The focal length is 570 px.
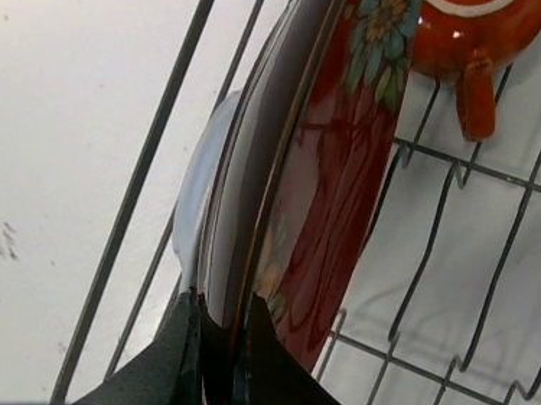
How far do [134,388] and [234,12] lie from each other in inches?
12.31

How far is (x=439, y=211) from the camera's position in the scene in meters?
0.317

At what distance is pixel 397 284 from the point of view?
31.8 centimetres

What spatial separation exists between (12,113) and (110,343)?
0.566 feet

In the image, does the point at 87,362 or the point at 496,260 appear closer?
the point at 496,260

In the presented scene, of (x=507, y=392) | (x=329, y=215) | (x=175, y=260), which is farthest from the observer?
(x=175, y=260)

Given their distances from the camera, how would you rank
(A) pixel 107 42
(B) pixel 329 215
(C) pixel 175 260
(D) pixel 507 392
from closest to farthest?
(B) pixel 329 215, (D) pixel 507 392, (C) pixel 175 260, (A) pixel 107 42

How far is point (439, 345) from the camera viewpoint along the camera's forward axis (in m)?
0.310

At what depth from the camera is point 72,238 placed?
36.5cm

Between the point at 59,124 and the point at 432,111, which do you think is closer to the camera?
the point at 432,111

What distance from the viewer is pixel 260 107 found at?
0.114m

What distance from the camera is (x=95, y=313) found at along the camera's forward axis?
0.355 metres

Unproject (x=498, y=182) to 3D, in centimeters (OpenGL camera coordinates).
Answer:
(12.5, 1.1, -31.5)

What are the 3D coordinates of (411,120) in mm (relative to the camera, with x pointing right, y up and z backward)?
(80, 46, -326)

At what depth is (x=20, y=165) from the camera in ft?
1.242

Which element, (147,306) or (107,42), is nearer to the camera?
(147,306)

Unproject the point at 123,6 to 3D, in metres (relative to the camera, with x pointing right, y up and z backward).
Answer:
(-0.097, 0.129, -0.377)

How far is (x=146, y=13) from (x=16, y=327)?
0.737 ft

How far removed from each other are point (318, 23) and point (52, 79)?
0.311 metres

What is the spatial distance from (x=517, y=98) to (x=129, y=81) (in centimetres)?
23.4

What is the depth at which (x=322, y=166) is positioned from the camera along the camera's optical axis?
0.172 m

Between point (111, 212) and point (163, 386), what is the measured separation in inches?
11.47

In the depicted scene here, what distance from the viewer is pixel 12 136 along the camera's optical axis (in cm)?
38.2
